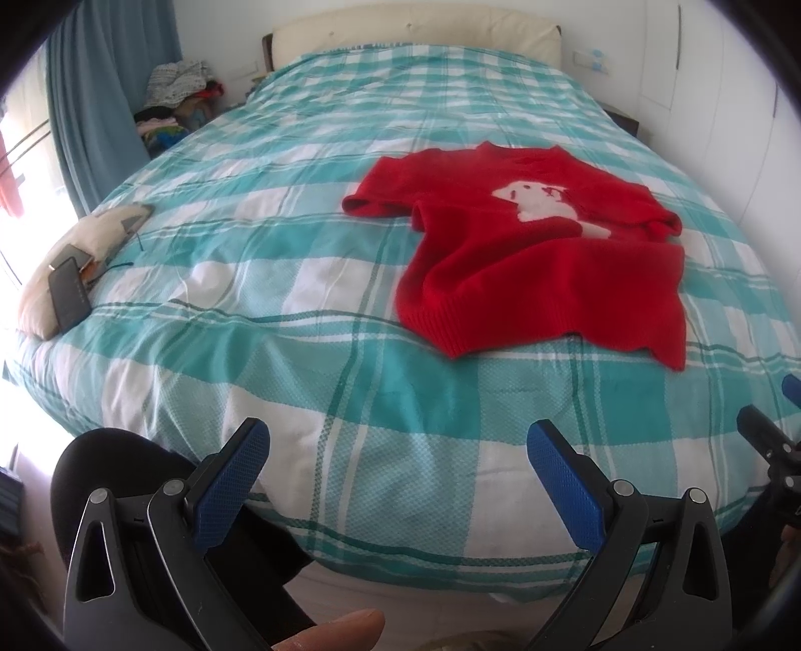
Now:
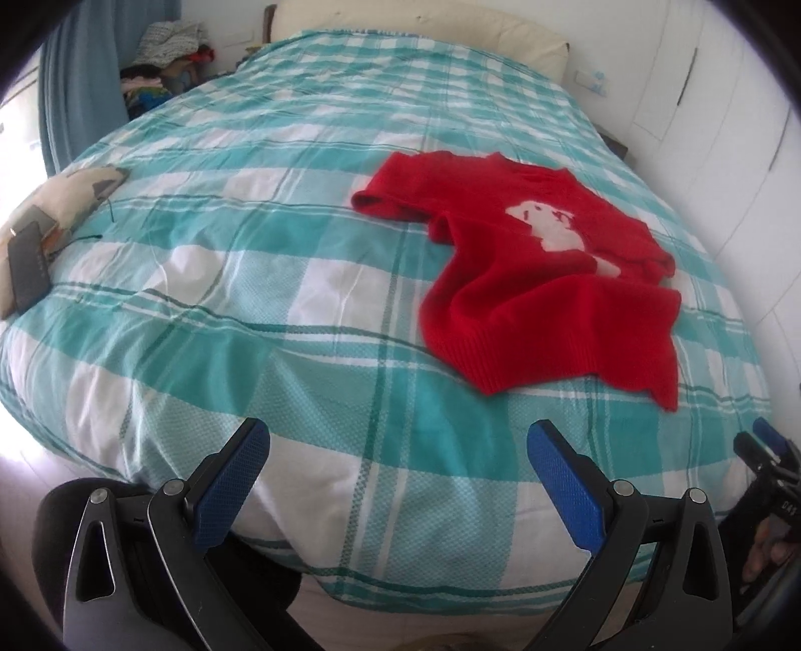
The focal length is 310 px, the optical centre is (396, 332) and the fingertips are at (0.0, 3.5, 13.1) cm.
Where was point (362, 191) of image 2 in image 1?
[350, 196]
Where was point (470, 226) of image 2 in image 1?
[443, 211]
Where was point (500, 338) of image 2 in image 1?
[466, 305]
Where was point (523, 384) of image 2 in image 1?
[494, 347]
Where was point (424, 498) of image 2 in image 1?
[382, 452]
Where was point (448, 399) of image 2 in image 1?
[412, 363]
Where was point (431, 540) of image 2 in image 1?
[388, 495]
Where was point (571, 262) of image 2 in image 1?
[548, 229]
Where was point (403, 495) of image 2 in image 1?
[361, 448]
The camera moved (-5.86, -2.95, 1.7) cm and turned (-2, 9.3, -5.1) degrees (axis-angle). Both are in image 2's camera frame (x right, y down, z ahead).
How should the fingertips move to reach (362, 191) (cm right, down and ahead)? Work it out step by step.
Match in image 1: (350, 196)
Lens distortion: small
Without the rotation = (350, 196) rotated by (2, -9.3, 5.1) degrees = (309, 172)
Disparity in x = 309 - 362 = -53 px
Pixels from centre = 309 - 396 = -87 px
Depth = (focal length × move right - pixels from centre × move ahead) / disparity = (310 × (-5.86) - (-87) × 1.7) / (-53) = (-1816.6 - (-147.9)) / (-53) = -1668.7 / (-53) = 31.5 cm
Right of the camera ≈ -3.8 cm
Down from the camera ≈ -15.5 cm
Offset = (right, down, depth) - fingertips = (-3.8, -15.5, 31.5) - (0.0, 3.5, 13.1) = (-3.8, -19.0, 18.4) cm
Between the fingers? no
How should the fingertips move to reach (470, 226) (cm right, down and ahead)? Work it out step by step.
Match in image 1: (443, 211)
Lens distortion: small
Without the rotation = (443, 211) rotated by (2, -9.3, 5.1) degrees = (404, 203)
Disparity in x = 404 - 470 = -66 px
Pixels from centre = 404 - 396 = 8 px
Depth = (focal length × move right - pixels from centre × move ahead) / disparity = (310 × (-5.86) - 8 × 1.7) / (-66) = (-1816.6 - 13.6) / (-66) = -1830.2 / (-66) = 27.7 cm
Right of the camera ≈ 7.0 cm
Down from the camera ≈ -10.1 cm
Offset = (right, down, depth) - fingertips = (7.0, -10.1, 27.7) - (0.0, 3.5, 13.1) = (7.0, -13.6, 14.6) cm
Between the fingers? no
